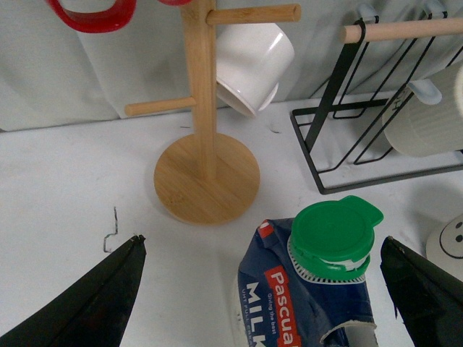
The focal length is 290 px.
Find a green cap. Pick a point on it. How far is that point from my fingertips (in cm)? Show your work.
Where the fingertips would meet: pixel (256, 238), depth: about 10.2 cm
Green cap: pixel (331, 231), depth: about 10.8 cm
Ahead = object depth - fingertip depth = 10.8 - 10.2 = 0.6 cm
Right of the fingertips: about 2.9 cm
Down from the fingertips: about -0.1 cm
Straight-line distance = sqrt(ahead^2 + right^2 + down^2) = sqrt(0.6^2 + 2.9^2 + (-0.1)^2) = 3.0 cm
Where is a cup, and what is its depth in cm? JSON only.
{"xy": [255, 52], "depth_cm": 23.3}
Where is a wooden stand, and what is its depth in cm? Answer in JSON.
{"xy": [206, 173], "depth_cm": 32.2}
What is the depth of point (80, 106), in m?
0.347
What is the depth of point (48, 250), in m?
0.304
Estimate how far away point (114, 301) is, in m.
0.079
